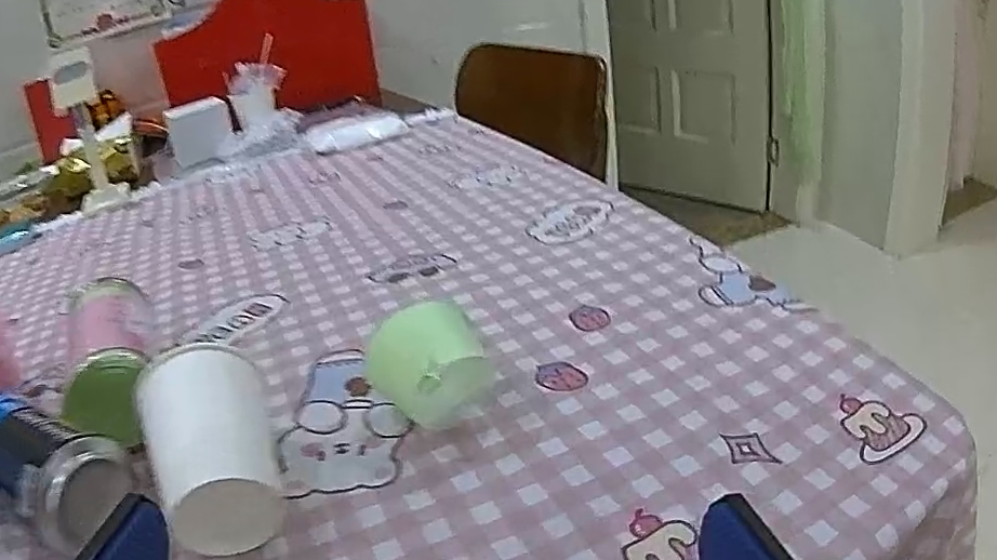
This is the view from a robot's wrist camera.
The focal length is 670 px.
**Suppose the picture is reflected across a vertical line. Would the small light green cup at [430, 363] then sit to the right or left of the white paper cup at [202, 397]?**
Left.

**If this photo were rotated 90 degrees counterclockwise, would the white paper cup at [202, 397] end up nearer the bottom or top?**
Bottom.

